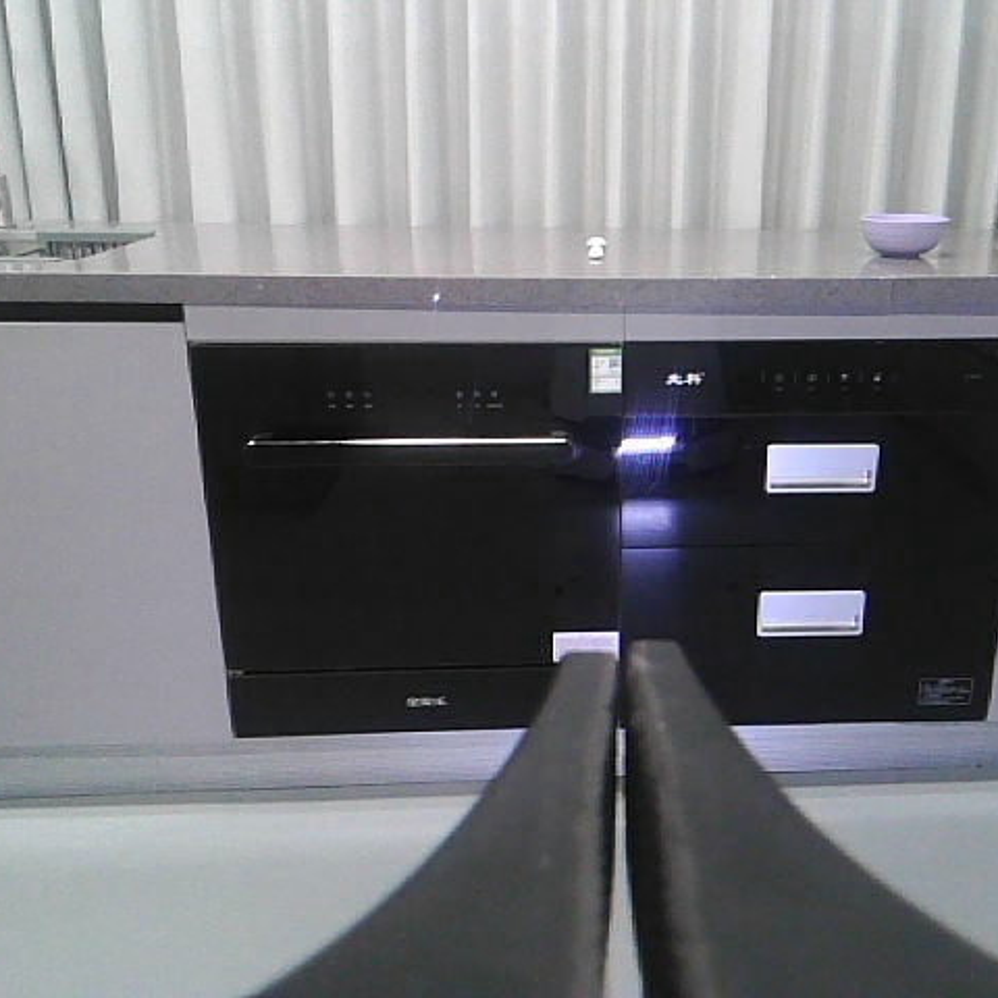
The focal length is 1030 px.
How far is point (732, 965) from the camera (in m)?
0.061
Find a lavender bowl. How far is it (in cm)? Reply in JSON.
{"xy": [895, 233], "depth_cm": 154.2}
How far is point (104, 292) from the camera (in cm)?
133.3
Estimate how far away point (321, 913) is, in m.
1.414
